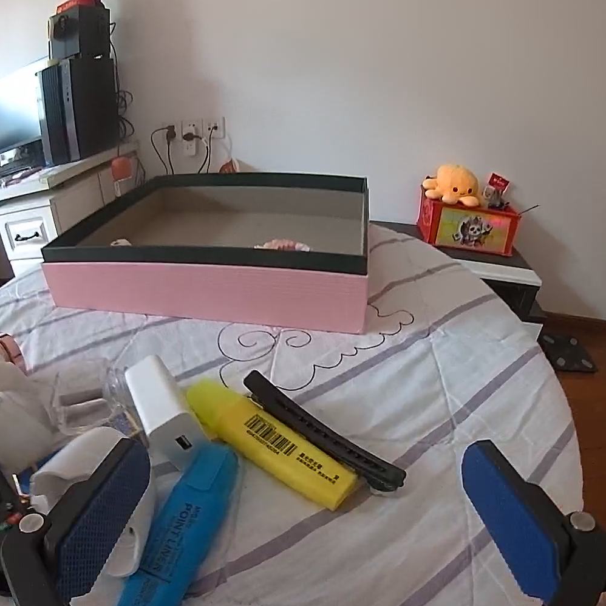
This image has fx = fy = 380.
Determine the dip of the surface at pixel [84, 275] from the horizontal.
88°
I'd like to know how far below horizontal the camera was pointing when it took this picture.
32°
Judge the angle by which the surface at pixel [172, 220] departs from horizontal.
3°
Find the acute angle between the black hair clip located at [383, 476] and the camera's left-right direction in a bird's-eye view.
40°
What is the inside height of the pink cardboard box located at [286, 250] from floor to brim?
51mm
